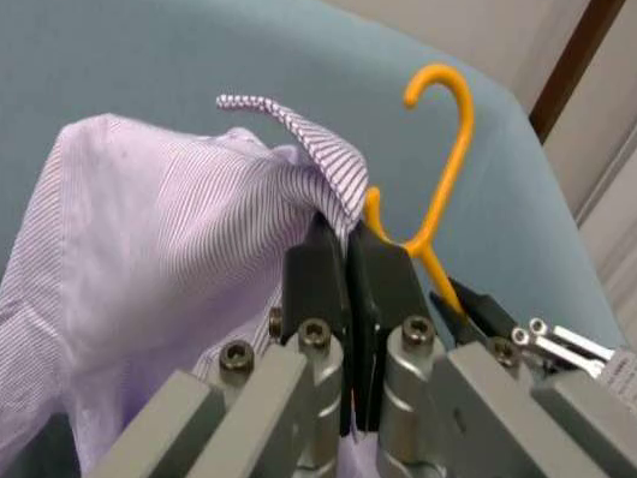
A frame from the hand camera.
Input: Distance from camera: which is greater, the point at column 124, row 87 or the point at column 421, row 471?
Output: The point at column 124, row 87
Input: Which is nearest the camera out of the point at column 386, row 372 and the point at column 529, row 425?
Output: The point at column 529, row 425
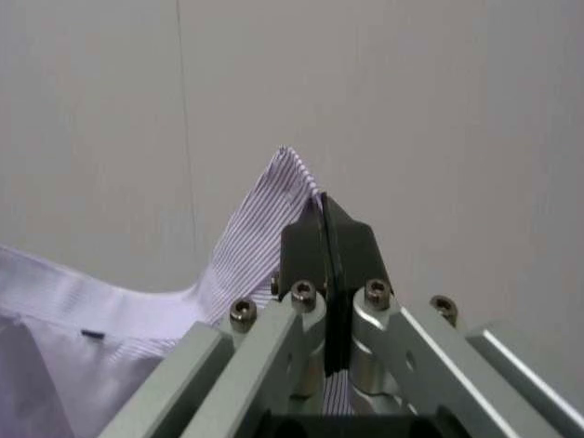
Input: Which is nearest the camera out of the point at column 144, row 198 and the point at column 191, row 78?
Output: The point at column 191, row 78
